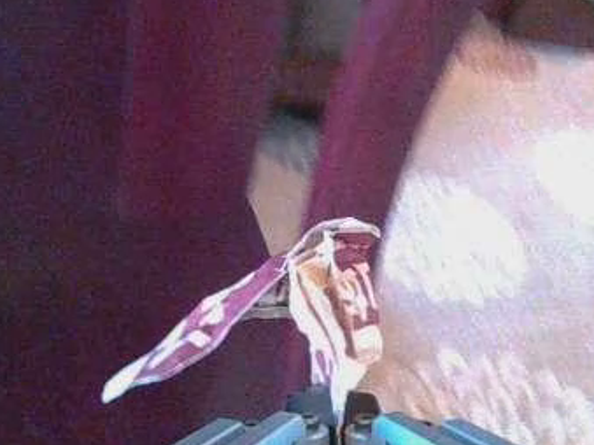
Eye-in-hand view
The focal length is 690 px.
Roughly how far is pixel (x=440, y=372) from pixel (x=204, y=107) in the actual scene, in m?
They're about 0.474 metres apart.
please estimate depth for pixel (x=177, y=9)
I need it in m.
Its depth is about 0.774 metres.
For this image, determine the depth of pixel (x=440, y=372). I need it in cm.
It's 93.6 centimetres away.
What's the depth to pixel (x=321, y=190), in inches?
Pixel (x=321, y=190) sits about 21.3 inches away.
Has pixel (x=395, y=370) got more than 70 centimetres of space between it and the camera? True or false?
True
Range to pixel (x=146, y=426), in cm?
It's 69.3 centimetres away.
